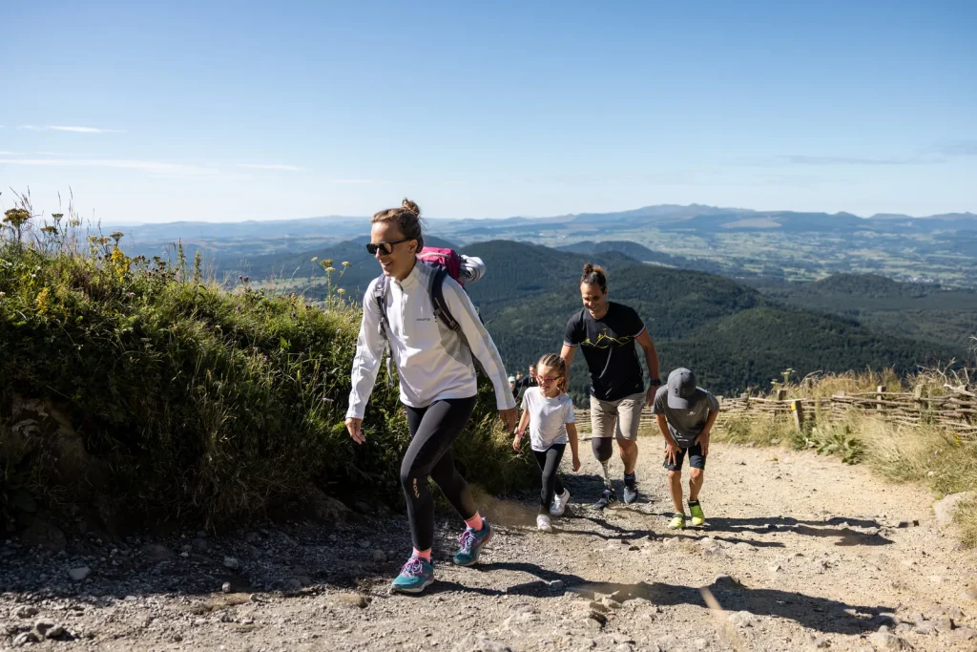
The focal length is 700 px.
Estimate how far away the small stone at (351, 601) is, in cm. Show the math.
Opposite edges: (338, 599), (369, 601)
True span ≈ 14.9 cm
Span in pixels = √((369 - 338)² + (601 - 599)²) = 31 px
Distance = focal length × true span / span in pixels = 700 × 14.9 / 31 = 336.5 cm
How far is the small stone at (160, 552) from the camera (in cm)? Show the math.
Opposite edges: (142, 554), (172, 551)
True span ≈ 15.1 cm
Span in pixels = √((172 - 142)² + (554 - 551)²) = 30 px
Distance = focal length × true span / span in pixels = 700 × 15.1 / 30 = 352.3 cm
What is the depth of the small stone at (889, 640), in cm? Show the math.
Opposite edges: (869, 641), (904, 641)
True span ≈ 15.6 cm
Span in pixels = 904 - 869 = 35 px
Distance = focal length × true span / span in pixels = 700 × 15.6 / 35 = 312.0 cm
